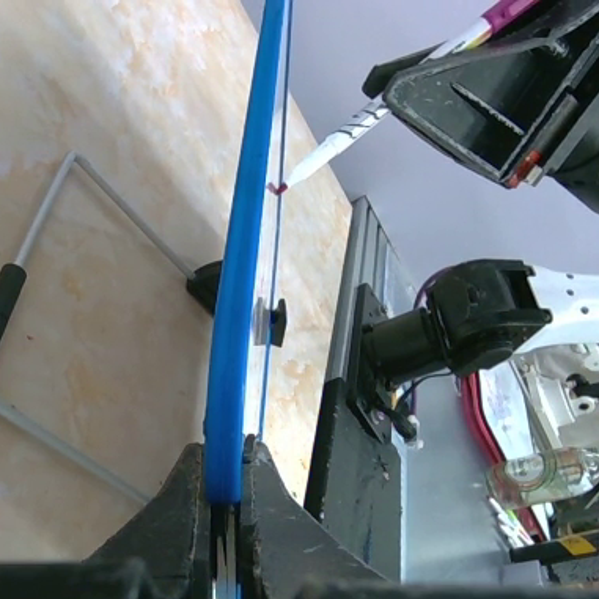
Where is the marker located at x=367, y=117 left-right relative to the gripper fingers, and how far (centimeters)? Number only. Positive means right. 7
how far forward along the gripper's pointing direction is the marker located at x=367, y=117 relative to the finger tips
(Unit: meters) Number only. 0.21
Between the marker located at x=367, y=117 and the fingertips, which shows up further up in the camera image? the marker located at x=367, y=117
